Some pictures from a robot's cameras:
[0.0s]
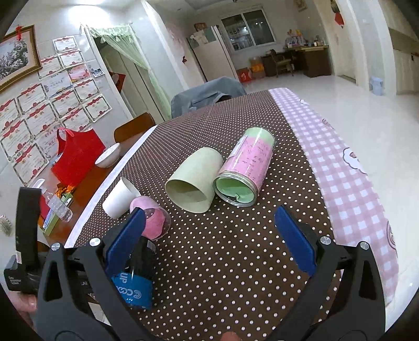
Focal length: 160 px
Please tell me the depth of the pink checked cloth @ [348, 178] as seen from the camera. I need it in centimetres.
18.5
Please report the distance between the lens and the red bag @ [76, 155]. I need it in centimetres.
76.2
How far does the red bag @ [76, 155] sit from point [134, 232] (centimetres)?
104.9
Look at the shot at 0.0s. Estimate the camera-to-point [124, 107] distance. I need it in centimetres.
152.1
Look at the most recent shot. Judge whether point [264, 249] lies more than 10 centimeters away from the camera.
Yep.
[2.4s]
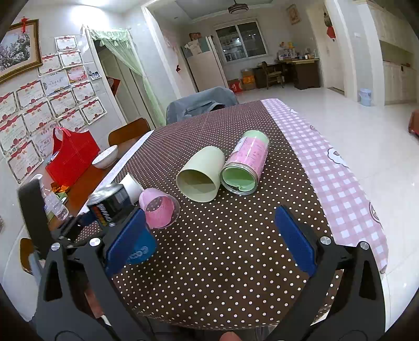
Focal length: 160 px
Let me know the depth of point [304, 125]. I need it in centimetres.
41.5
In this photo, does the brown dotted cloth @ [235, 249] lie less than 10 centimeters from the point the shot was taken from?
Nope.
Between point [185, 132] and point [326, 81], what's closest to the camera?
point [185, 132]
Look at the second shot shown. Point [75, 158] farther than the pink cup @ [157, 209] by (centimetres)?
50.2
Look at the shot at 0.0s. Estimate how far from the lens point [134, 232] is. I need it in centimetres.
9.0
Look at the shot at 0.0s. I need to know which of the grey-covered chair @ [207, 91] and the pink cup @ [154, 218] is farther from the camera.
grey-covered chair
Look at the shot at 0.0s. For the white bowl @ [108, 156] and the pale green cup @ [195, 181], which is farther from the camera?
white bowl
